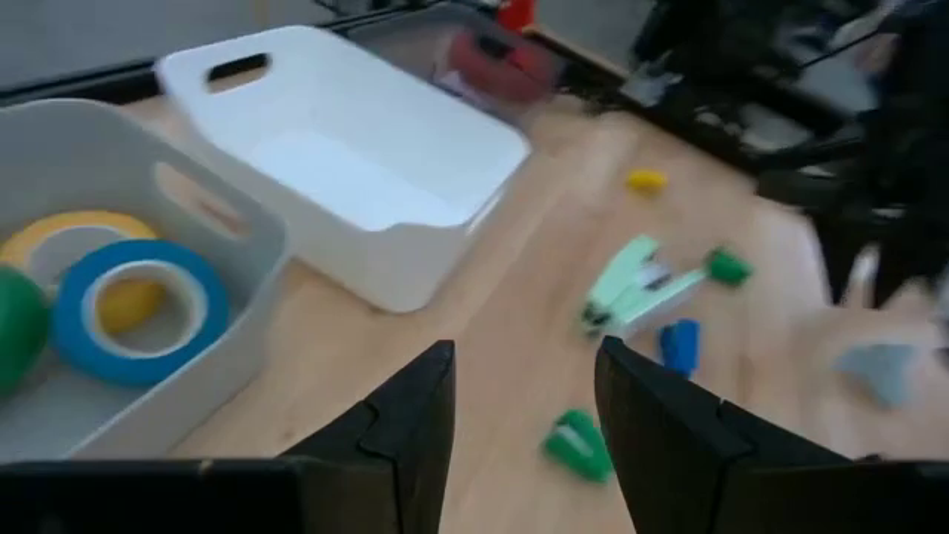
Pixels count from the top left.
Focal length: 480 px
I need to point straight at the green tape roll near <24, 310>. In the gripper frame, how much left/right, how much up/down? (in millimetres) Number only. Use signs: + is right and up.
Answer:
-193, -24
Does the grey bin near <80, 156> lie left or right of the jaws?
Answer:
left
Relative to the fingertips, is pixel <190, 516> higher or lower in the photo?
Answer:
lower
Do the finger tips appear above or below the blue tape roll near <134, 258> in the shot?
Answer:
below
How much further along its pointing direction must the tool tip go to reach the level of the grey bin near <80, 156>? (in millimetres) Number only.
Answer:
137
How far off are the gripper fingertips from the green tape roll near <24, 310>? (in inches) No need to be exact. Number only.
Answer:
8
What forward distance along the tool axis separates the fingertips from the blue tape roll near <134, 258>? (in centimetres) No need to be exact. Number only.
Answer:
9
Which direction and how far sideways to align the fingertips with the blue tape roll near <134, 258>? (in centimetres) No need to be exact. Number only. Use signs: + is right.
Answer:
-16
